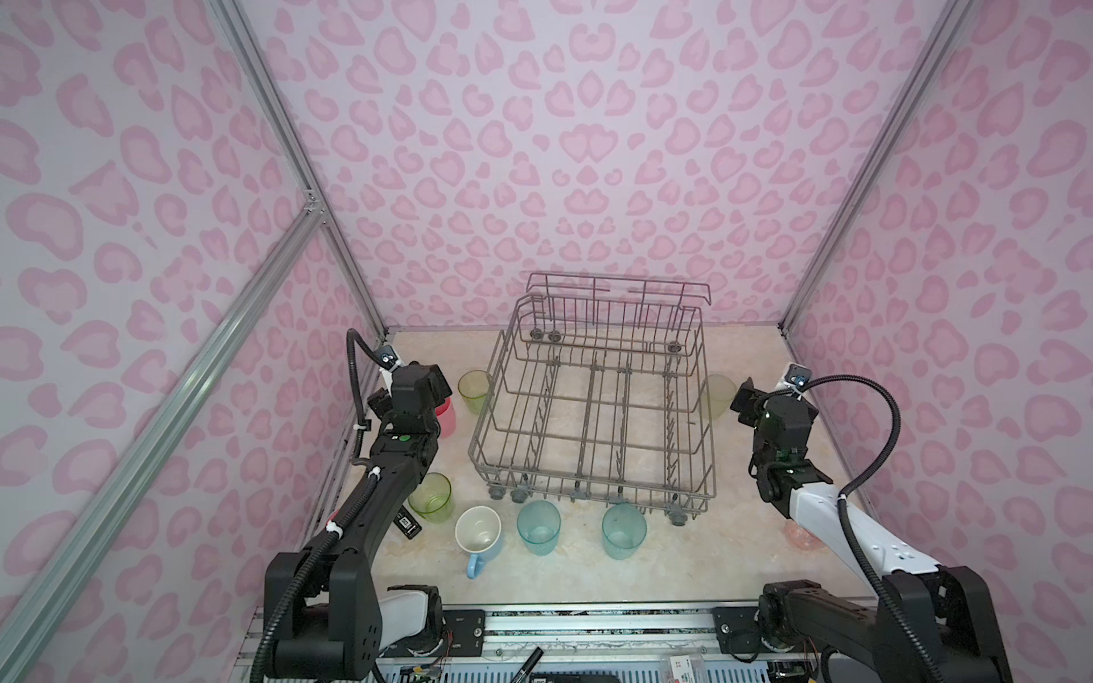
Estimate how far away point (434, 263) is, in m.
1.104
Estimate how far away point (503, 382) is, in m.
1.008
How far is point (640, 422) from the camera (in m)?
1.031
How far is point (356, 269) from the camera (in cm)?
108.7
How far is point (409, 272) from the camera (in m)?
1.123
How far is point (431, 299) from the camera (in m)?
1.188
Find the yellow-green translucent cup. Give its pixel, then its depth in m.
(475, 398), 0.980 m
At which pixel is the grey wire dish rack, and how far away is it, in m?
(594, 386), 1.052 m
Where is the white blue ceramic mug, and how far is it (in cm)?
(475, 525), 78.1 cm
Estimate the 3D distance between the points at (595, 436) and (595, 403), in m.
0.087
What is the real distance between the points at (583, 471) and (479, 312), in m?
0.568
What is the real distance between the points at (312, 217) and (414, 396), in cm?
54.3
